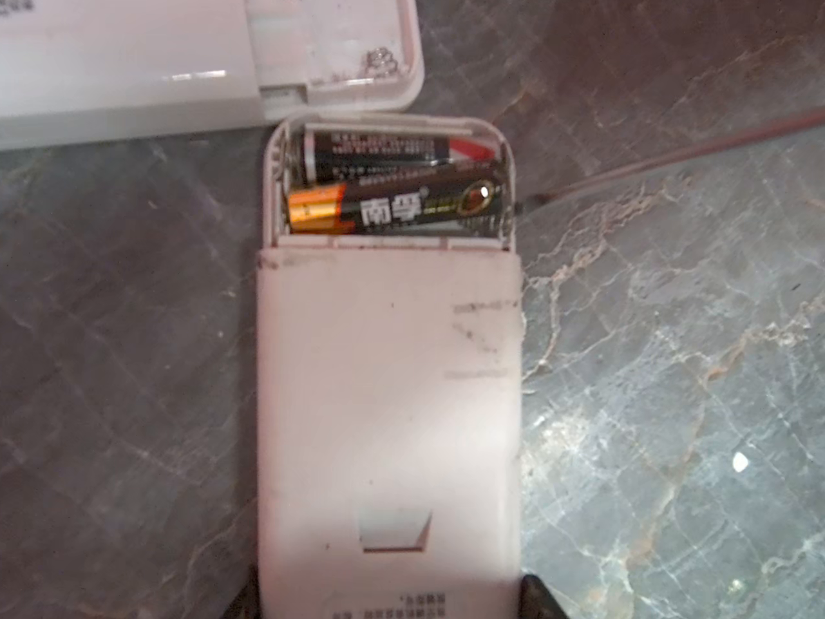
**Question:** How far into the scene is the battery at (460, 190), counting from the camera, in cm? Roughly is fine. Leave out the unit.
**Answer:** 9

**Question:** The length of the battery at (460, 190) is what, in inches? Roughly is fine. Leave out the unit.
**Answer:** 2

